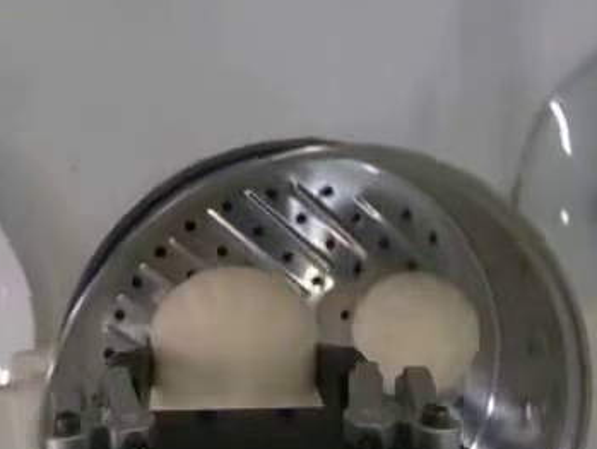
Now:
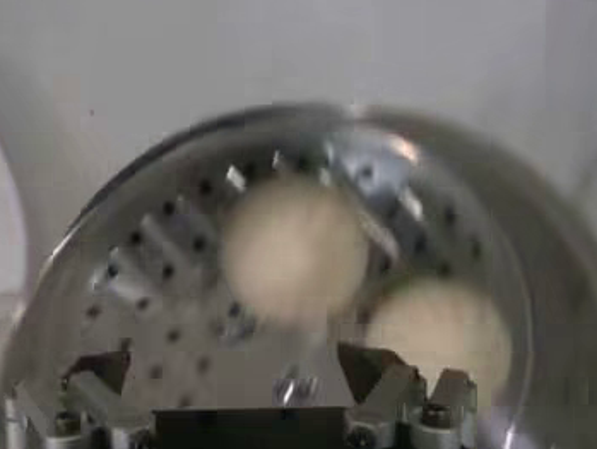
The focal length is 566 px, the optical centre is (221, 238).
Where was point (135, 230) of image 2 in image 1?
[135, 275]
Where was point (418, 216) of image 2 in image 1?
[378, 219]
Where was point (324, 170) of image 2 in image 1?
[290, 197]
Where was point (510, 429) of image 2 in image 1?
[492, 392]
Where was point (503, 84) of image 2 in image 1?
[437, 84]
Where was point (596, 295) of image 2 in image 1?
[536, 266]
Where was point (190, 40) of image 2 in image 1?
[151, 92]
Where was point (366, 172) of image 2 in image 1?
[327, 192]
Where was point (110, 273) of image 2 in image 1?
[118, 317]
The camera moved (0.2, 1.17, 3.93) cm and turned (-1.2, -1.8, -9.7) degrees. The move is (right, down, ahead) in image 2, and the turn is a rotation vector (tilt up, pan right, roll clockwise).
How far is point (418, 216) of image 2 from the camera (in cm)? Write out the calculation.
Match in image 1: (378, 219)
Lens distortion: small
Without the rotation = (378, 219) rotated by (1.2, 1.8, 9.7) degrees = (399, 235)
Disparity in x = 399 − 418 = -19 px
Pixels from centre = 399 − 221 = 178 px
Depth = (focal length × move right − pixels from centre × move ahead) ÷ disparity = (566 × 0.2 − 178 × 3.93) ÷ (-19) = (113.2 − 699.54) ÷ (-19) = -586.34 ÷ (-19) = 30.9 cm
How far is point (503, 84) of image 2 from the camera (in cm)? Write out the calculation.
Match in image 1: (437, 84)
Lens distortion: small
Without the rotation = (437, 84) rotated by (1.2, 1.8, 9.7) degrees = (483, 110)
Disparity in y = 110 − 84 = 26 px
Pixels from centre = 110 − 238 = -128 px
Depth = (focal length × move down − pixels from centre × move ahead) ÷ disparity = (566 × 1.17 − (-128) × 3.93) ÷ 26 = (662.22 − (-503.04)) ÷ 26 = 1165.26 ÷ 26 = 44.8 cm
